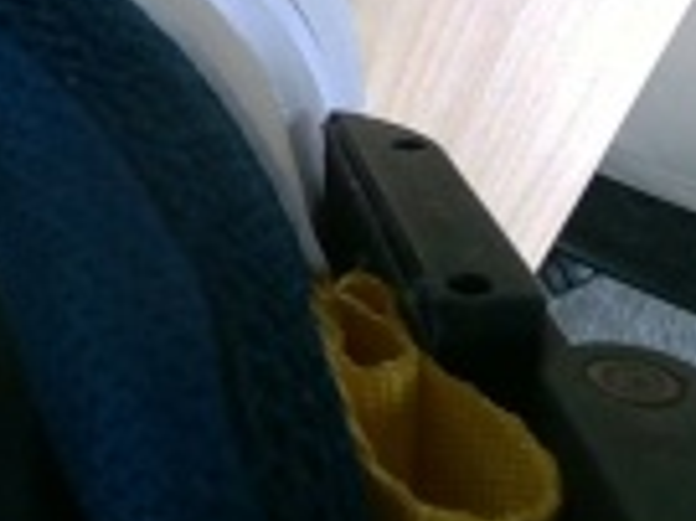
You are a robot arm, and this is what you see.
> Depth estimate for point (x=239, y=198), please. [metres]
Somewhere near 0.07 m.
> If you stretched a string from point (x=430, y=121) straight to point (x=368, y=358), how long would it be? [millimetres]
Roughly 228 mm in a straight line.
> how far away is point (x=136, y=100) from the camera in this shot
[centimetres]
It's roughly 7 cm from the lens.
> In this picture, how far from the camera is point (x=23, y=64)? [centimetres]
6 cm, roughly.
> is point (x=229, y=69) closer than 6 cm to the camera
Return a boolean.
false
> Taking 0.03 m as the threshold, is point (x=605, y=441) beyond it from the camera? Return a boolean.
true
